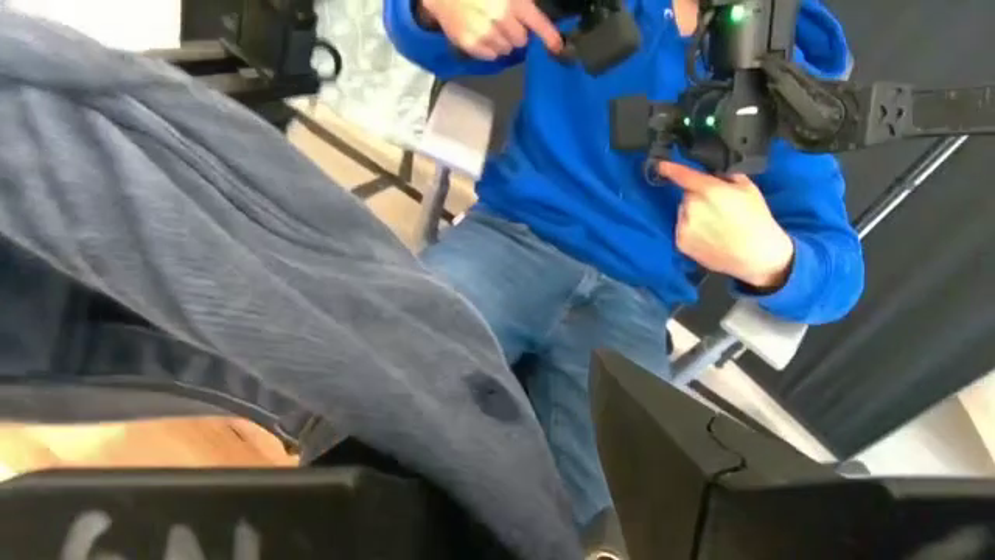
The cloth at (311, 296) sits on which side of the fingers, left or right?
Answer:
left
